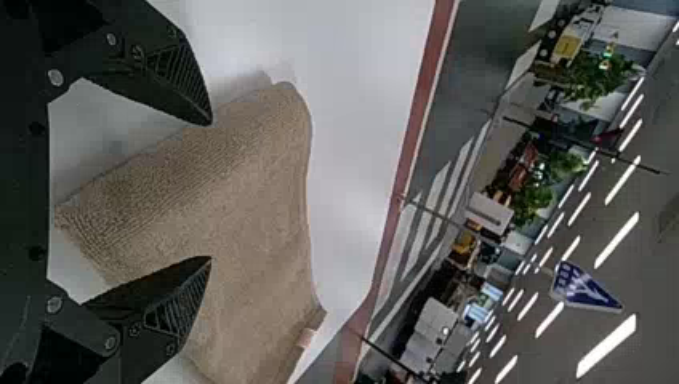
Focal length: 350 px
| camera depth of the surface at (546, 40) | 7.491 metres |
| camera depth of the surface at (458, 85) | 3.739 metres |
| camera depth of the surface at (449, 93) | 3.585 metres |
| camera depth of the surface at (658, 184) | 5.480 metres |
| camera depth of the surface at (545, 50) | 7.546 metres |
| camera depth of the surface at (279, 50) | 0.278 metres |
